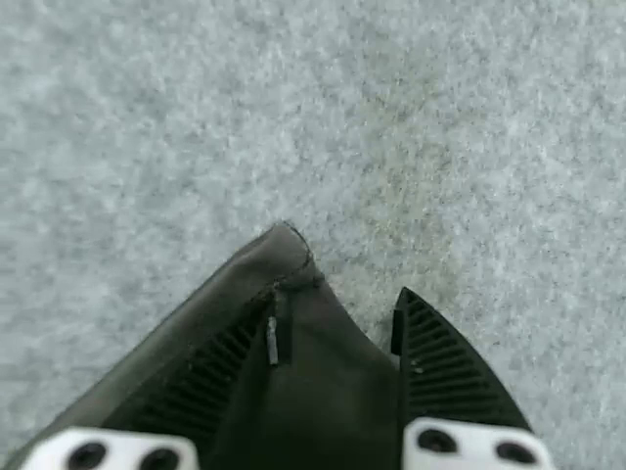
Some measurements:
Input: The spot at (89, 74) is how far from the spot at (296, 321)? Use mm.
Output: 79 mm
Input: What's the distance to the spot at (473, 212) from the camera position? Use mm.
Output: 151 mm
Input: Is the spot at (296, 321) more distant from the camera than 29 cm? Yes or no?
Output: No
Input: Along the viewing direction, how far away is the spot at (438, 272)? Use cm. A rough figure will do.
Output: 15 cm
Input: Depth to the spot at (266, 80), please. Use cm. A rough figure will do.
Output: 12 cm
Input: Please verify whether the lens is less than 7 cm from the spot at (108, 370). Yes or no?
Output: No
